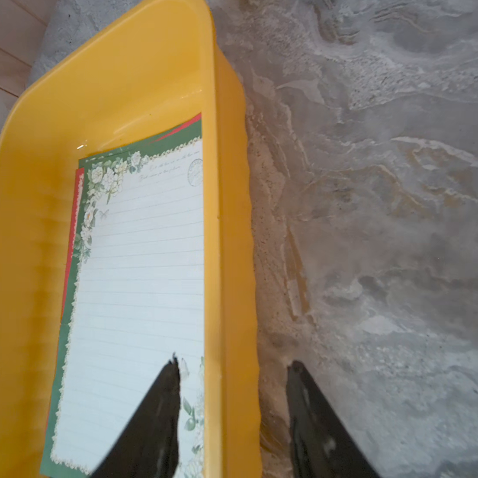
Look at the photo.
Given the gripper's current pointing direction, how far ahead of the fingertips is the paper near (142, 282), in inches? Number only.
5
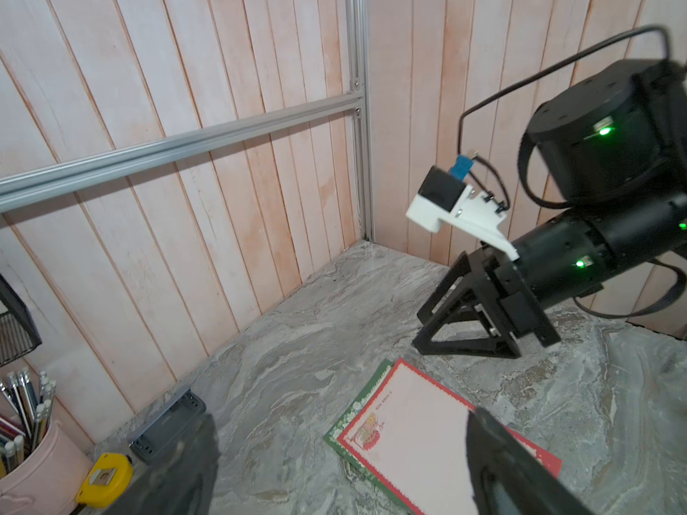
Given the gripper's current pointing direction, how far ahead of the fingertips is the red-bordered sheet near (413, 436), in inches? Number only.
8
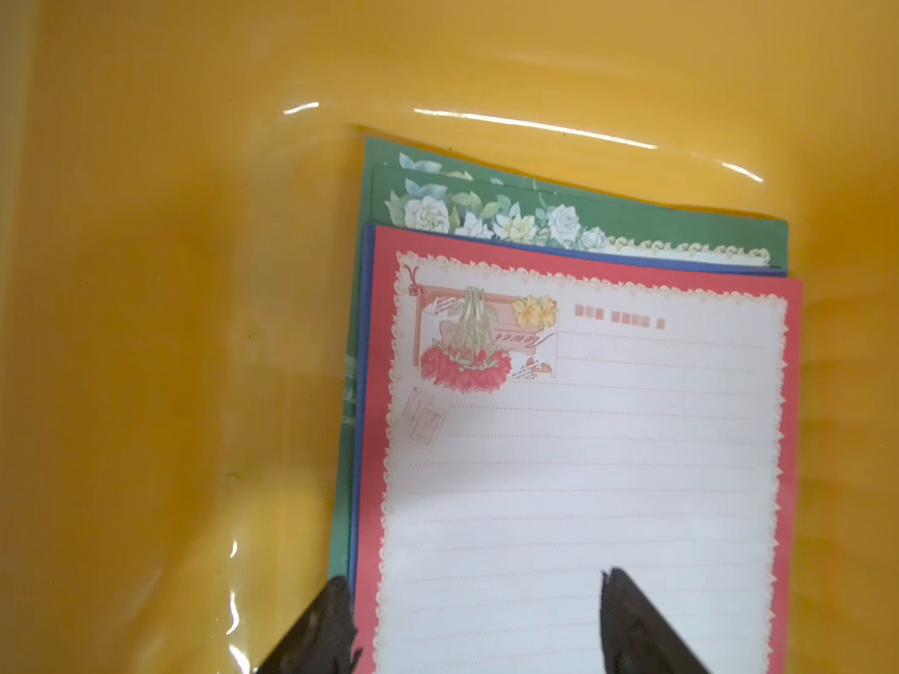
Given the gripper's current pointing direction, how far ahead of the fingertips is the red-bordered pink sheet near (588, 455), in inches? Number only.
2
